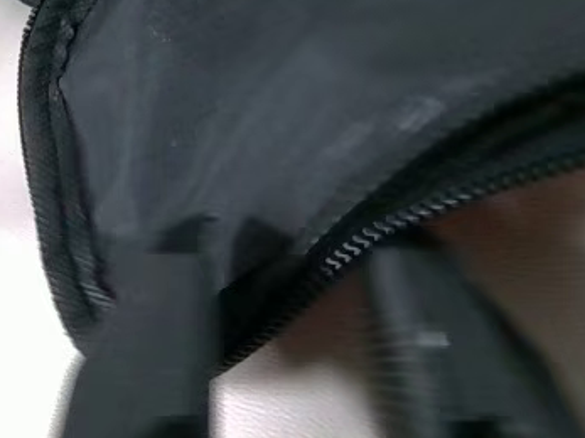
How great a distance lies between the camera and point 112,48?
0.495ft

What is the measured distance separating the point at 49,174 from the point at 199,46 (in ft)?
0.140

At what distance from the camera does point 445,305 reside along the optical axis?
7.6cm

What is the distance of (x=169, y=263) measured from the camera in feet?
0.267

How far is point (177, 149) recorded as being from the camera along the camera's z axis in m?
0.129

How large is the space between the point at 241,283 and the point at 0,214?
11.0 centimetres

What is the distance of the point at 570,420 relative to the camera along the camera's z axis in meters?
0.071

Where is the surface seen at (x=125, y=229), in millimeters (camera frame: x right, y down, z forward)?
(-32, 2, 124)

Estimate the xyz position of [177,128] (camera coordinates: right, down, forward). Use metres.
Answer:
(-0.023, -0.018, 0.132)

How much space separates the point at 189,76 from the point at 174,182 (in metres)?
0.025

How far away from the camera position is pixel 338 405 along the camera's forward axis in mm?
113

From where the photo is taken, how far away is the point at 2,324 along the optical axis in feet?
0.518

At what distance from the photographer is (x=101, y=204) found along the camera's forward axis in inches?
5.15

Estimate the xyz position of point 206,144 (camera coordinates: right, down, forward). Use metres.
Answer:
(-0.017, -0.015, 0.126)

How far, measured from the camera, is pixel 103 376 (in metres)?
0.066
